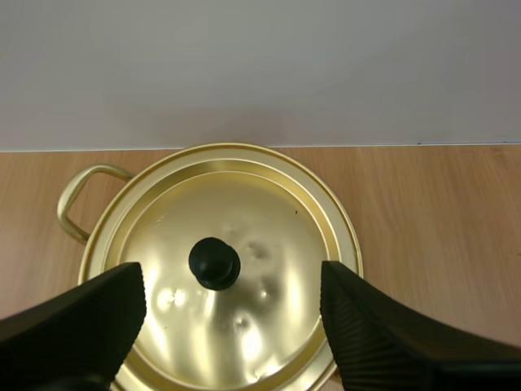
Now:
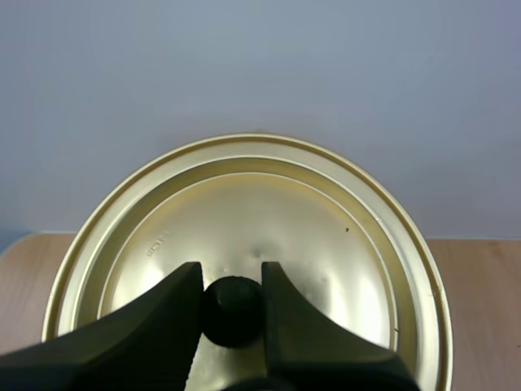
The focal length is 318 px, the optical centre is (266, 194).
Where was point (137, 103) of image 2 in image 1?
out of view
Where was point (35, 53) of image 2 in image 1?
out of view
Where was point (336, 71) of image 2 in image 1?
out of view
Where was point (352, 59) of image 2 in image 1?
out of view
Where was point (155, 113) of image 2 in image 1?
out of view
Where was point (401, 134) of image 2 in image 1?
out of view
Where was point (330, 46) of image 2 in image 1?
out of view
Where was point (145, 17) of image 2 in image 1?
out of view
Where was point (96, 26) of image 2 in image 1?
out of view
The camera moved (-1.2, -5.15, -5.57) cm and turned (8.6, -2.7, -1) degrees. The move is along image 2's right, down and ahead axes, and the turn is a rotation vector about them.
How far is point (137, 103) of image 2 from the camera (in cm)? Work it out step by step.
Match in image 1: out of view, so can't triangulate
Depth by eye ≈ 18.1 cm
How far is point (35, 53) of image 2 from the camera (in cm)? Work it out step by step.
Match in image 1: out of view, so can't triangulate
Depth by eye ≈ 15.5 cm
